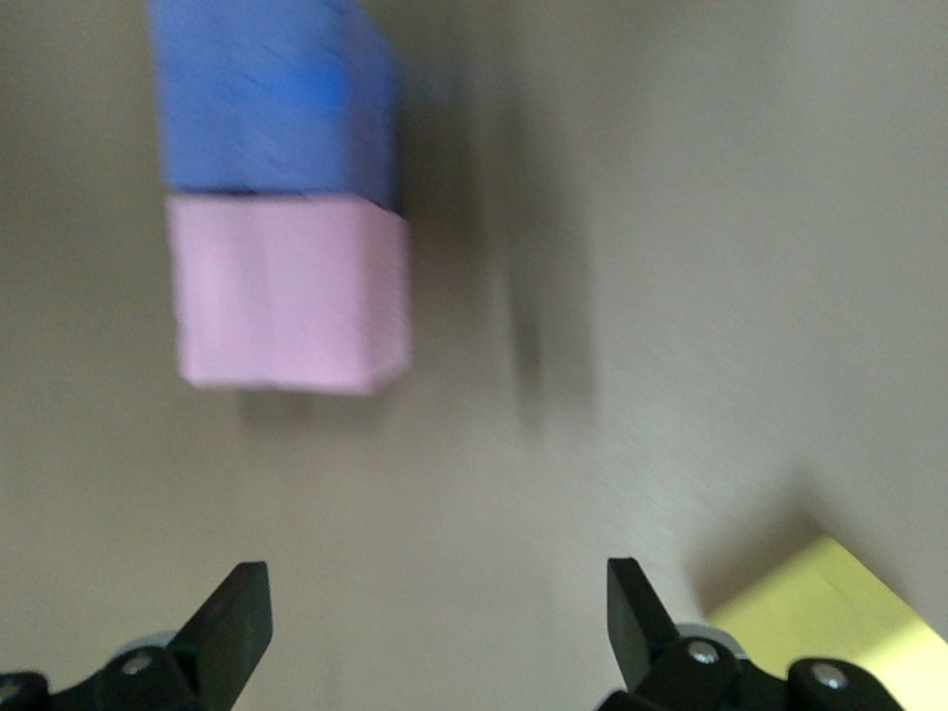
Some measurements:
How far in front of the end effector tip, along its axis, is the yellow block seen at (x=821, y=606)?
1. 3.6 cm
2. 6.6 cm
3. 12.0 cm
1
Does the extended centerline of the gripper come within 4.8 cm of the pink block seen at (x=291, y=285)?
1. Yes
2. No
2
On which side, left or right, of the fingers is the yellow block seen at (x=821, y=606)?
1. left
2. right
2
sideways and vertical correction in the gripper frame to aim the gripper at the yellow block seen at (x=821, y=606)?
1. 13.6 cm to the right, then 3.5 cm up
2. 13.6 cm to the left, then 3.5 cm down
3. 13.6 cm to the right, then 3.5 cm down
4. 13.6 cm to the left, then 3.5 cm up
3
